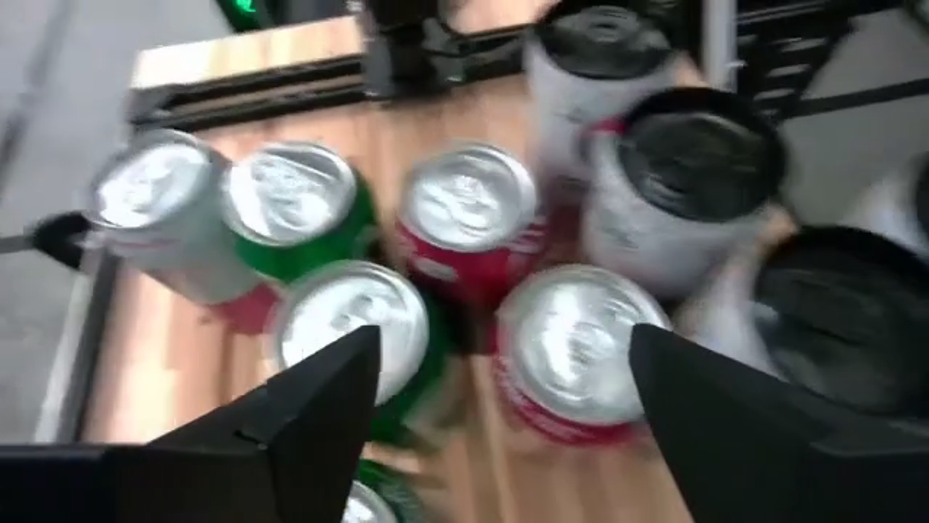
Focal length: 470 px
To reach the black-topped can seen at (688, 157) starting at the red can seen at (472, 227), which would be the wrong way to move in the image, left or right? Left
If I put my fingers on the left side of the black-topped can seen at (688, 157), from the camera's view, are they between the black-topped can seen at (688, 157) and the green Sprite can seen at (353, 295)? Yes
